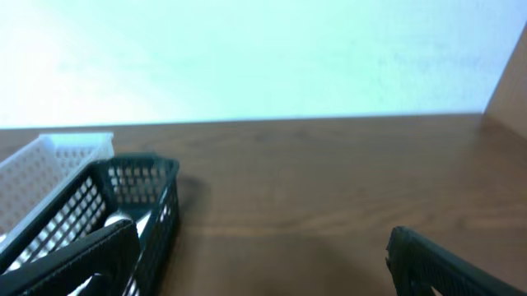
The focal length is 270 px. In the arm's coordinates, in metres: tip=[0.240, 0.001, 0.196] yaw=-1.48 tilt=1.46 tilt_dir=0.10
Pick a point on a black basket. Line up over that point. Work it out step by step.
Black basket: pixel (125, 183)
Where the gripper would land: below the picture
Offset right in the picture ≈ -0.205 m
Offset up in the picture ≈ 0.229 m
Picture right, in the arm's axes = (cos(yaw), sin(yaw)) = (cos(-1.48), sin(-1.48)) = (0.091, -0.996)
Picture up, in the arm's axes = (-sin(yaw), cos(yaw)) = (0.996, 0.091)
Move = offset right × picture right + offset up × picture up = -0.205 × (0.091, -0.996) + 0.229 × (0.996, 0.091) = (0.209, 0.225) m
New position = tip + move = (0.240, 0.001) + (0.209, 0.225) = (0.449, 0.226) m
Length of the move = √(0.209² + 0.225²) = 0.307 m
Lined up already (within 0.02 m)? 0.307 ≥ 0.02, so no
